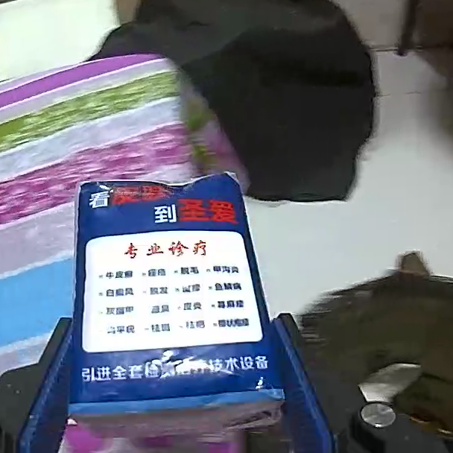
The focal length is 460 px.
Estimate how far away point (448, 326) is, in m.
0.292
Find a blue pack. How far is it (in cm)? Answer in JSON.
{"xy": [174, 351], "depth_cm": 10.5}
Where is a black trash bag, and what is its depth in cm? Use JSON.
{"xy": [274, 58], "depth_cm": 110.6}
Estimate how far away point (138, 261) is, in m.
0.119
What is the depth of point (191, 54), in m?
1.087
